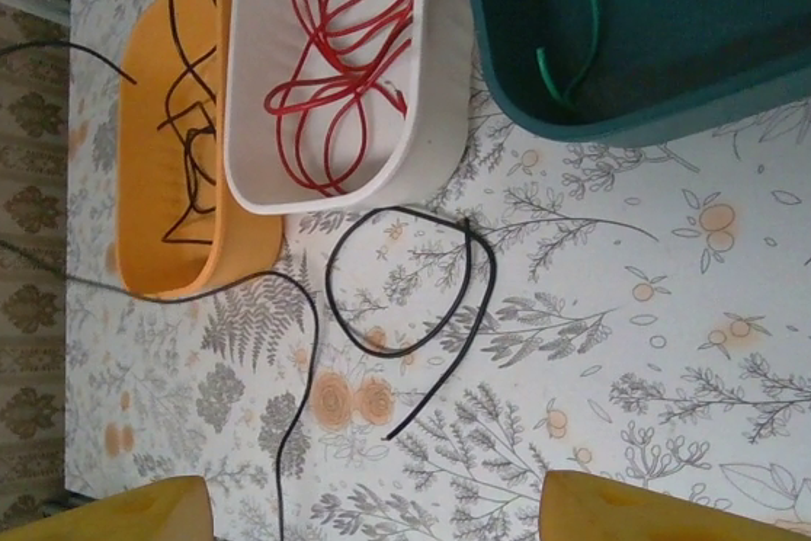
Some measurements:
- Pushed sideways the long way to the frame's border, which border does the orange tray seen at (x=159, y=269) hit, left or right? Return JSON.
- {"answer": "right"}
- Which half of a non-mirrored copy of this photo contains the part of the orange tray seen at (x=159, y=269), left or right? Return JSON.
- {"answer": "left"}
